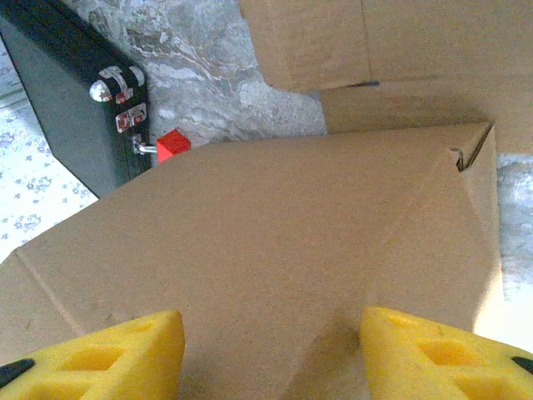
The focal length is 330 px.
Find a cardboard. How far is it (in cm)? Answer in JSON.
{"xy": [267, 239], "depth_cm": 13.6}
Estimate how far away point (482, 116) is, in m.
0.180
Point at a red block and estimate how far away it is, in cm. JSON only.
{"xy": [172, 143], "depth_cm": 39.1}
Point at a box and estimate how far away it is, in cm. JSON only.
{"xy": [448, 62], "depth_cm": 17.3}
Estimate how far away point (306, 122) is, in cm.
26.8
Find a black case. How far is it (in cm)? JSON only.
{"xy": [60, 56], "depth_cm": 34.3}
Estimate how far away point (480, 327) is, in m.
0.157
